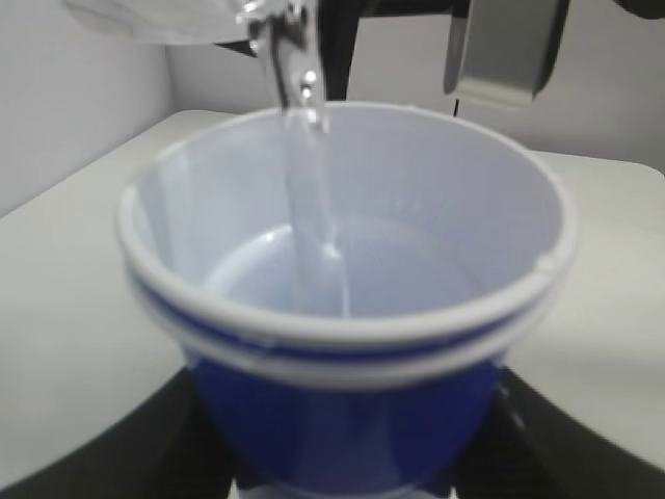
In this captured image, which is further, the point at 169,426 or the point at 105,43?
the point at 105,43

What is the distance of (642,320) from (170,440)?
37.9 centimetres

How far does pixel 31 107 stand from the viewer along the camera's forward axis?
1.479ft

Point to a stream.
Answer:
(302,125)

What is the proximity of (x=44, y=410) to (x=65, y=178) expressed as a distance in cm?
29.4

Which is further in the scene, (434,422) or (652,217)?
(652,217)

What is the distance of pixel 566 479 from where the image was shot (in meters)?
0.06

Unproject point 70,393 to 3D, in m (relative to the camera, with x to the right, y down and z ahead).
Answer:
(-0.147, 0.090, 0.289)

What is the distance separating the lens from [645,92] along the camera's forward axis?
0.56m

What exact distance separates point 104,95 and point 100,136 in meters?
0.04

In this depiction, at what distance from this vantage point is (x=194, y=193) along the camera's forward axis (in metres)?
0.10

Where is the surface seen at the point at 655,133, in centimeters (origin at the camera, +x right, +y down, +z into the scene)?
(36.6, -11.2, 58.5)

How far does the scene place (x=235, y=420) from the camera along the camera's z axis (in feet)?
0.26

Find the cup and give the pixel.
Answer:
(343, 417)

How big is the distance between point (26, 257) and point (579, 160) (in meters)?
0.57

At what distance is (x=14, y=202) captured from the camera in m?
0.45

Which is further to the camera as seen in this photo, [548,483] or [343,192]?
[343,192]

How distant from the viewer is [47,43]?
454 mm

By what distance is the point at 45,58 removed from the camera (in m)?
0.46
